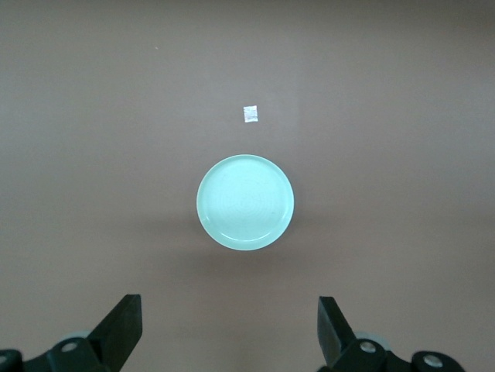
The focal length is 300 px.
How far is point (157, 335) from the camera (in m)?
0.615
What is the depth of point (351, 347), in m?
0.105
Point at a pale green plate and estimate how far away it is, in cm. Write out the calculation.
Pixel: (244, 201)
Edges: (196, 202), (293, 202)
Apparent span = 293 − 196 = 97 px
Actual span ≈ 18.5 cm
Depth = focal length × actual span / apparent span = 300 × 18.5 / 97 = 57.2 cm
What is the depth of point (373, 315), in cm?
62.0
